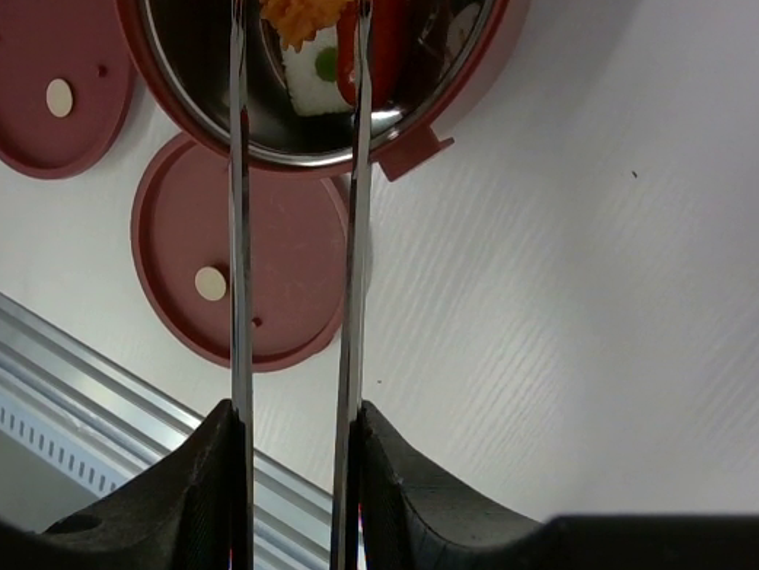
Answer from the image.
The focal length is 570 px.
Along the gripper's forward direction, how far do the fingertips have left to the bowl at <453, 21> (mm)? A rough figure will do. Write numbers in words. one hundred fifty-five millimetres
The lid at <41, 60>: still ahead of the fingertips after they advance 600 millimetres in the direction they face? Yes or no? no
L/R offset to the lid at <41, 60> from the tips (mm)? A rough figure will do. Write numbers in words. one hundred fifty-four millimetres to the left
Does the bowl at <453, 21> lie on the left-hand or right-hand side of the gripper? right
